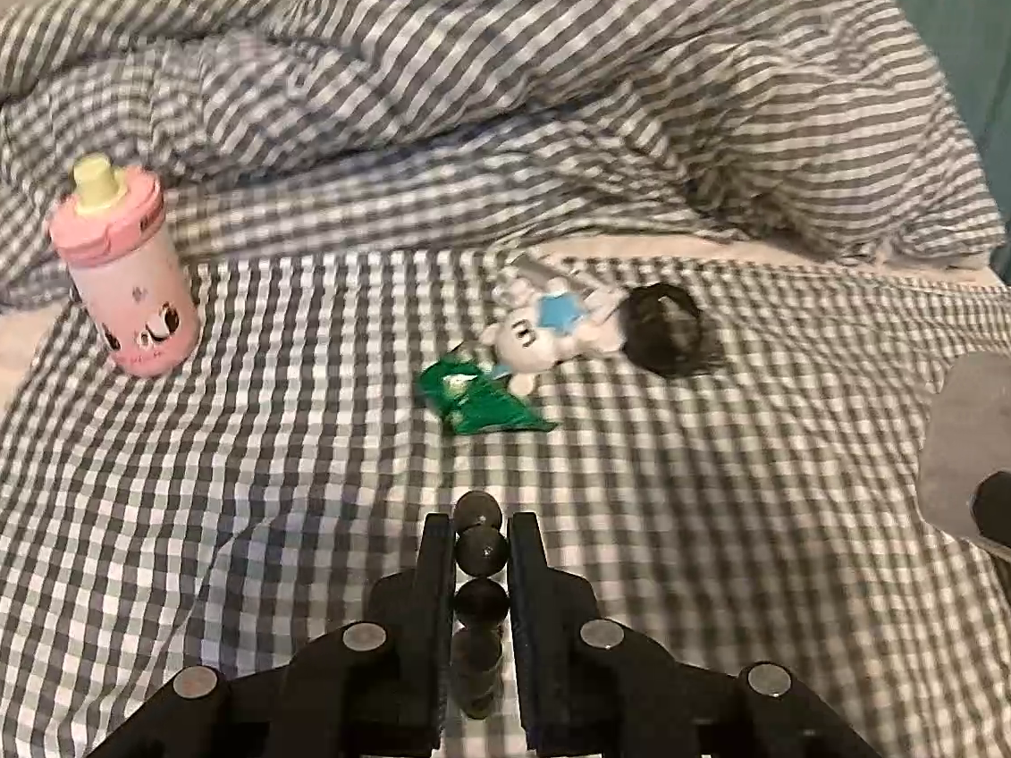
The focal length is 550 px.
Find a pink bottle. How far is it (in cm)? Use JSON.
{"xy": [106, 232], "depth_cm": 27.3}
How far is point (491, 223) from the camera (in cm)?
45.3
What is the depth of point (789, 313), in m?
0.409
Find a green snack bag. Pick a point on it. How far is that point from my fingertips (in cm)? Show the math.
Where the fingertips would meet: at (476, 534), depth ≈ 13.1 cm
Green snack bag: at (469, 402), depth ≈ 31.6 cm
Forward = object depth - fingertip depth = 31.6 - 13.1 = 18.5 cm
Right of the fingertips ≈ -0.4 cm
Down from the fingertips ≈ -2.8 cm
Straight-line distance = sqrt(forward^2 + right^2 + down^2) = sqrt(18.5^2 + (-0.4)^2 + (-2.8)^2) = 18.7 cm
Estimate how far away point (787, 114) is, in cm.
35.9
